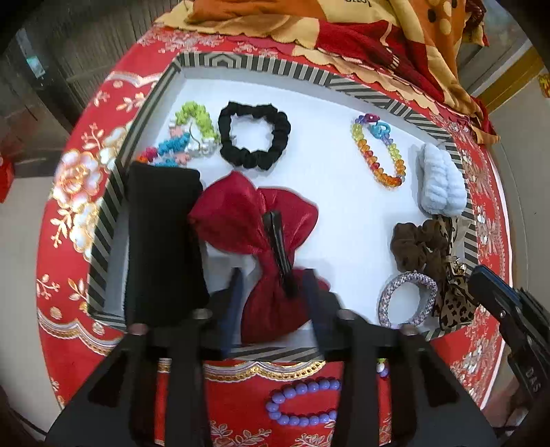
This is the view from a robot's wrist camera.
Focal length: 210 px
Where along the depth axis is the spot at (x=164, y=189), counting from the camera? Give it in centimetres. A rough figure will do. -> about 11 cm
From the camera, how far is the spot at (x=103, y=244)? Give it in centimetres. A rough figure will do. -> about 10 cm
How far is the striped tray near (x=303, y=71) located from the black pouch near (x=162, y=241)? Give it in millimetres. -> about 183 mm
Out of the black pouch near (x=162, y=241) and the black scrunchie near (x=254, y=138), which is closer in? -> the black pouch
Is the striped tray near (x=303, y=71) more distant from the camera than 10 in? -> no
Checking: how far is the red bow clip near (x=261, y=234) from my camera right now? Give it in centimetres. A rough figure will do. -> about 13 cm
